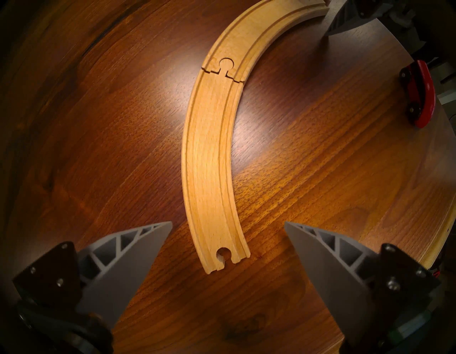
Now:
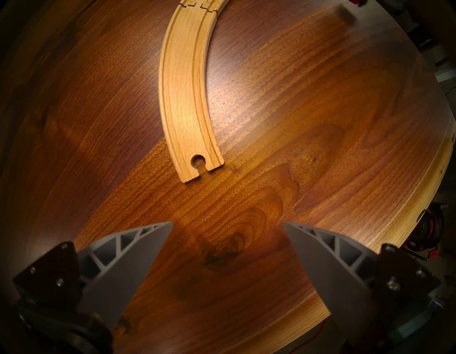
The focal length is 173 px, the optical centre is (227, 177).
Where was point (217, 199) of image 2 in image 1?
[241, 284]
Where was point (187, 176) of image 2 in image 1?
[212, 267]
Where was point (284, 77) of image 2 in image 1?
[312, 160]
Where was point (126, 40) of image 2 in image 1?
[141, 106]
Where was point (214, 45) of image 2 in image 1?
[239, 122]
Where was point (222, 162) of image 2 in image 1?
[248, 255]
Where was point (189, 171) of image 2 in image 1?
[214, 262]
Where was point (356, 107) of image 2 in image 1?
[381, 186]
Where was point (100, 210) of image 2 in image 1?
hidden
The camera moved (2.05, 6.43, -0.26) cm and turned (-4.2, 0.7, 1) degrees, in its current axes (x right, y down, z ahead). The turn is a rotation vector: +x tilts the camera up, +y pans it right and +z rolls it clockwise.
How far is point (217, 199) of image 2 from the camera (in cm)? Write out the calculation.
Same point in image 1: (241, 284)
Lens distortion: too large to triangulate
Depth by eye ≈ 15.6 cm
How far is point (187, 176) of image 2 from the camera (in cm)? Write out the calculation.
Same point in image 1: (212, 267)
Lens distortion: small
Without the rotation = (212, 267) rotated by (4.2, -0.7, -1) degrees = (212, 252)
Parallax in y = 252 - 176 = 76 px
Pixels from centre = 252 - 177 = 75 px
Depth = (focal length · move down - pixels from centre · move ahead) / parallax = (173 · 6.43 - 75 · (-0.26)) / 76 = (1112.39 - (-19.5)) / 76 = 1131.89 / 76 = 14.9 cm
